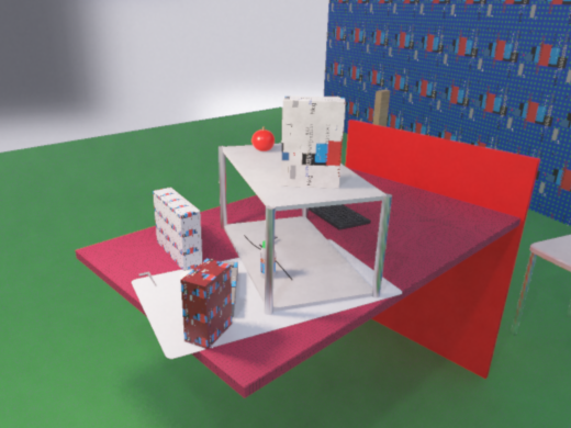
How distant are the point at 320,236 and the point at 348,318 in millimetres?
437

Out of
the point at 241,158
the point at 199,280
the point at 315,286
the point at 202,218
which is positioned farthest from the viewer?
the point at 202,218

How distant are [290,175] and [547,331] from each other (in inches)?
71.87

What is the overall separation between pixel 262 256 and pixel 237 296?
0.126 metres

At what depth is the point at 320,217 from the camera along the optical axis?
175.8 cm

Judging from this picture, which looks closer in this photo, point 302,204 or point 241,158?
point 302,204

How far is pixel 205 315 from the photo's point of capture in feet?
3.385

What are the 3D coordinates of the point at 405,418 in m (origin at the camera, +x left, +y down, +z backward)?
(-0.446, 0.760, -1.858)

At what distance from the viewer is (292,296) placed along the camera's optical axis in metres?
1.254

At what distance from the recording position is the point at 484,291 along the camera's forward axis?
6.494 ft

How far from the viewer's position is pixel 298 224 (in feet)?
5.486

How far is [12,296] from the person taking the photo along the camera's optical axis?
2520 mm

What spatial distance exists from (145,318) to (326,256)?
4.184 feet

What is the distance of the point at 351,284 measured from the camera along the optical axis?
4.325ft

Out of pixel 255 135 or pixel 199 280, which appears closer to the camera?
pixel 199 280

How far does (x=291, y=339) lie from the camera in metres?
1.109

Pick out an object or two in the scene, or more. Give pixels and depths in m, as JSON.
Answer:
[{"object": "box", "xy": [312, 142], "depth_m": 1.180}]

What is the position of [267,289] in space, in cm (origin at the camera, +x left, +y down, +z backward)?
(4.3, 17.7, -116.7)
